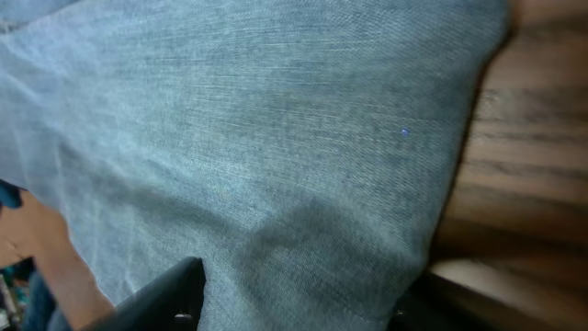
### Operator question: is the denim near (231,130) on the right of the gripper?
No.

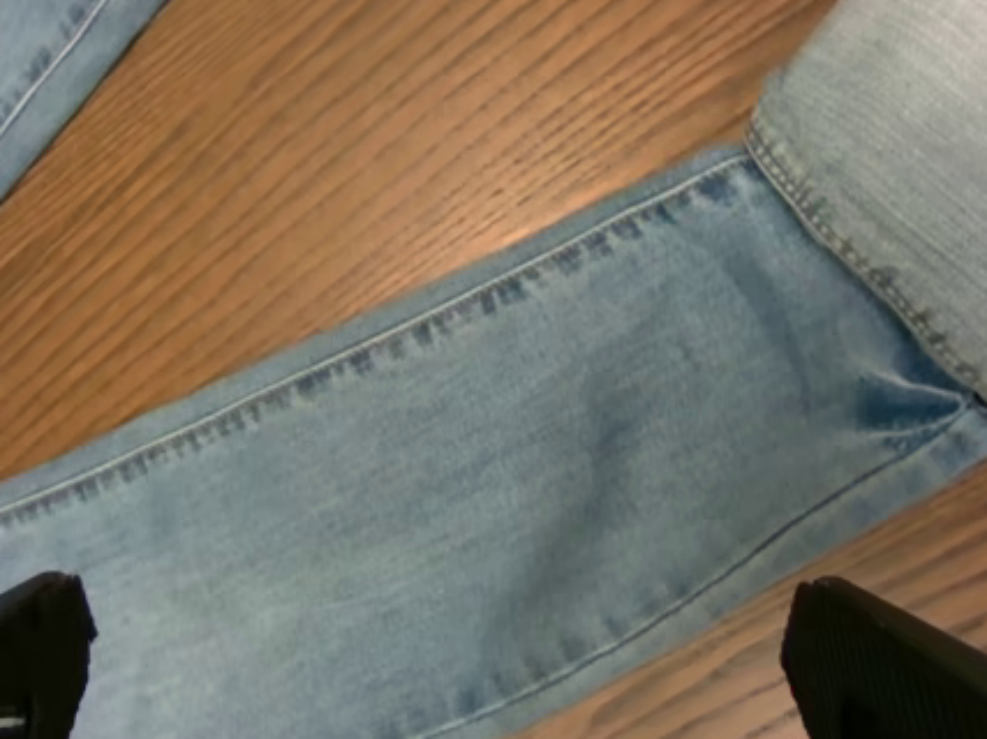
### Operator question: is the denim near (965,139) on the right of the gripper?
Yes.

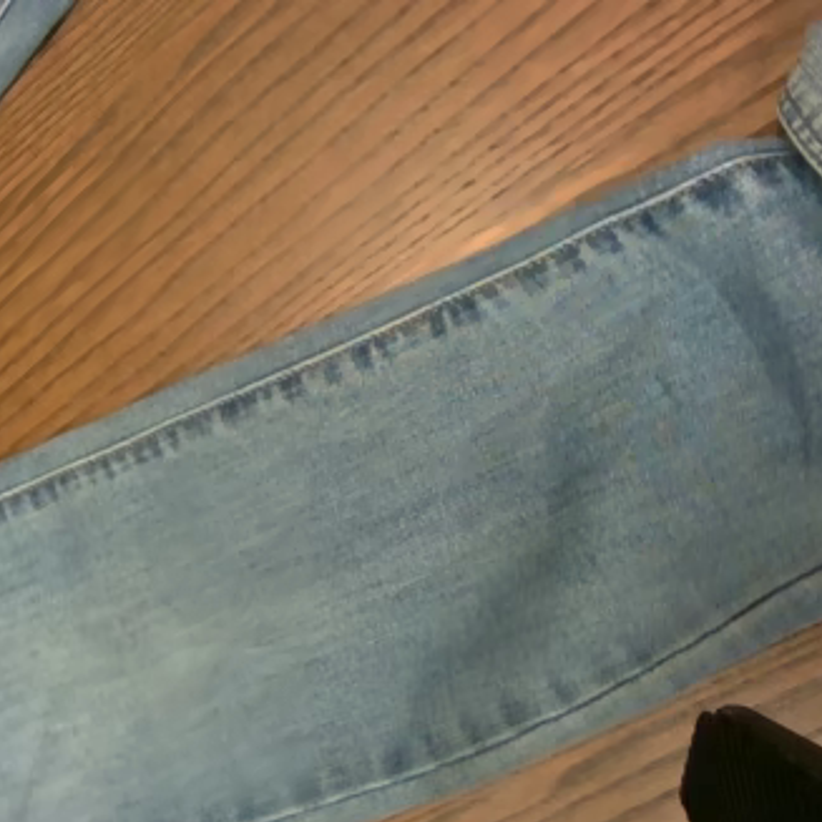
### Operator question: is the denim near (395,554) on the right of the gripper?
Yes.

